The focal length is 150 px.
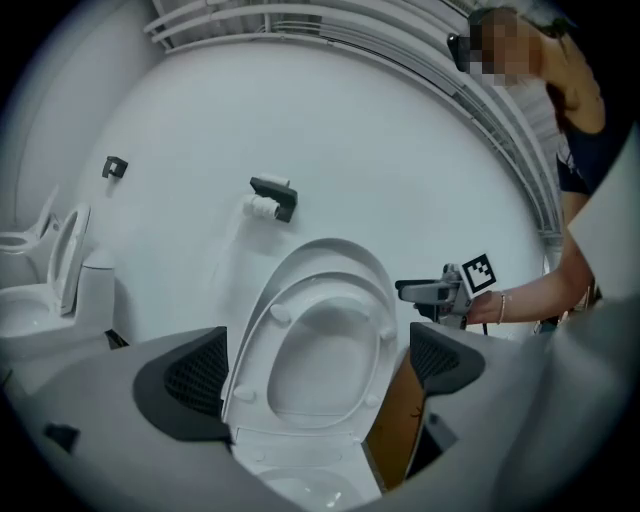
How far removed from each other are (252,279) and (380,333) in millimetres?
467

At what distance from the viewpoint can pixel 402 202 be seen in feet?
2.11

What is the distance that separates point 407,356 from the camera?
2.026ft

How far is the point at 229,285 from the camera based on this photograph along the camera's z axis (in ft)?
1.73

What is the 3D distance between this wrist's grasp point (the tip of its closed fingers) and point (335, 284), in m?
0.19

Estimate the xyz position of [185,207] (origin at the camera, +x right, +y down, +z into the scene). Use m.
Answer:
(-0.579, -0.206, 0.497)

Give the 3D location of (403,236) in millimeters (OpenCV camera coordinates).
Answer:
(374, -89, 641)

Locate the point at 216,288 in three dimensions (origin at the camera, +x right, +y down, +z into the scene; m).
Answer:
(-0.413, 0.129, 0.517)

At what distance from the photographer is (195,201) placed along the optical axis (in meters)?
0.51

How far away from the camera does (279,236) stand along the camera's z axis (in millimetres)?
560

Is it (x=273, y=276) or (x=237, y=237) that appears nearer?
(x=273, y=276)

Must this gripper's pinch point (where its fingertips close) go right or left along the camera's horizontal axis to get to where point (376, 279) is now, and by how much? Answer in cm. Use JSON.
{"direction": "right", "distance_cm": 14.5}

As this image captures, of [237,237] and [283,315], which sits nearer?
[283,315]

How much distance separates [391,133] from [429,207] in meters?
0.46

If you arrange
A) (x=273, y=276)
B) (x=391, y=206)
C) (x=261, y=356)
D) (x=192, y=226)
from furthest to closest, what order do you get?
(x=391, y=206), (x=192, y=226), (x=273, y=276), (x=261, y=356)

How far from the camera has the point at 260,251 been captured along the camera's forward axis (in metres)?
0.55

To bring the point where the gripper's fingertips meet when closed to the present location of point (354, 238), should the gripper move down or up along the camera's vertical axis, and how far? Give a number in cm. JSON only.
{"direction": "up", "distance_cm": 12.4}

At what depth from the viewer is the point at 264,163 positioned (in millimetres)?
551

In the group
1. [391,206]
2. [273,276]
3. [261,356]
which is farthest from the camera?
[391,206]

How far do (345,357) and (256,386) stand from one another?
8.90 inches

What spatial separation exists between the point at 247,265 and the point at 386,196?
65.9 cm

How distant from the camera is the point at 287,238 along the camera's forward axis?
564mm

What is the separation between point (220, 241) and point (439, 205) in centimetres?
107.7

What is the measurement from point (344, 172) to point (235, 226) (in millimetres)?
503

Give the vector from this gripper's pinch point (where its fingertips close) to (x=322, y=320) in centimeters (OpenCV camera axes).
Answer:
(-0.6, 10.6, 24.4)

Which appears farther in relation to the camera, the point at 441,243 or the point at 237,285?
the point at 441,243

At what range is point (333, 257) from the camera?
39.2 centimetres
